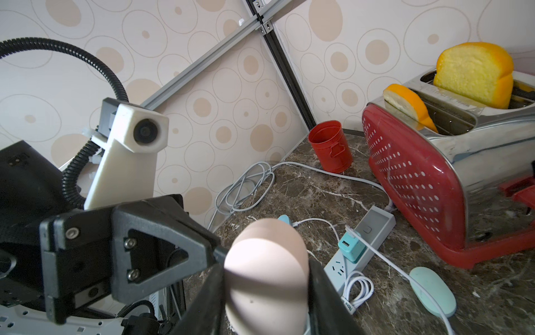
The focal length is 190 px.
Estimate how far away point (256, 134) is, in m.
0.74
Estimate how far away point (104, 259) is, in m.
0.14
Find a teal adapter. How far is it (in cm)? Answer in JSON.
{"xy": [352, 248], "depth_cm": 31.8}
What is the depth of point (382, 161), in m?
0.37
